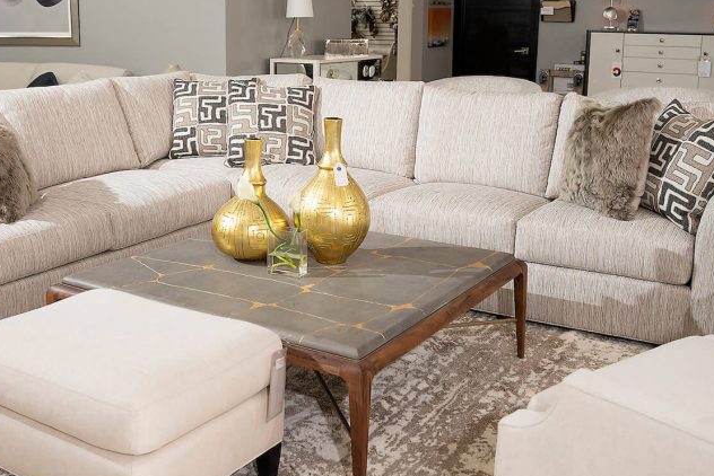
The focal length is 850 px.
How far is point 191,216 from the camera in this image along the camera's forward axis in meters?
3.71

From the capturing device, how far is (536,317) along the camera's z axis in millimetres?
3420

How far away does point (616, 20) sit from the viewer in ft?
26.2

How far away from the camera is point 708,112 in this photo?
3.65 meters

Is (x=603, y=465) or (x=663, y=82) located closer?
(x=603, y=465)

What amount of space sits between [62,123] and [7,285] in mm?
1027

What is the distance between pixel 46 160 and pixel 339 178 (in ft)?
5.39

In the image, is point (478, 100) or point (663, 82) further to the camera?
point (663, 82)

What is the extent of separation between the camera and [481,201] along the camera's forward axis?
3.55 metres

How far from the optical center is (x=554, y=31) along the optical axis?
27.3 ft

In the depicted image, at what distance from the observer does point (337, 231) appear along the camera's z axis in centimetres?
260

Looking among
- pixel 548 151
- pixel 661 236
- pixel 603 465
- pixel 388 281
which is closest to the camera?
pixel 603 465

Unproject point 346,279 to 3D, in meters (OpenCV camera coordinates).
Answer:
(-0.03, 0.12, 2.56)

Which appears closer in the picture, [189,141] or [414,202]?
[414,202]

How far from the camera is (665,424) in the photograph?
1.42 meters

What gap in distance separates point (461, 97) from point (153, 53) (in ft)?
8.06

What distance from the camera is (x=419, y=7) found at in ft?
26.5

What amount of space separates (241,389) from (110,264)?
0.90 metres

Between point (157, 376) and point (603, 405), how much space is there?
0.91 meters

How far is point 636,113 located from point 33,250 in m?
2.34

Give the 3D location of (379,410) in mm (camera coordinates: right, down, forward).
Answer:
(66, 538, 2683)

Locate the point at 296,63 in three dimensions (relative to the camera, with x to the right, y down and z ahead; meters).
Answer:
(-0.40, -1.16, 5.57)

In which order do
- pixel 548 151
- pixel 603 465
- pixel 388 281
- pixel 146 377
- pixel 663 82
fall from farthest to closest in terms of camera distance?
1. pixel 663 82
2. pixel 548 151
3. pixel 388 281
4. pixel 146 377
5. pixel 603 465
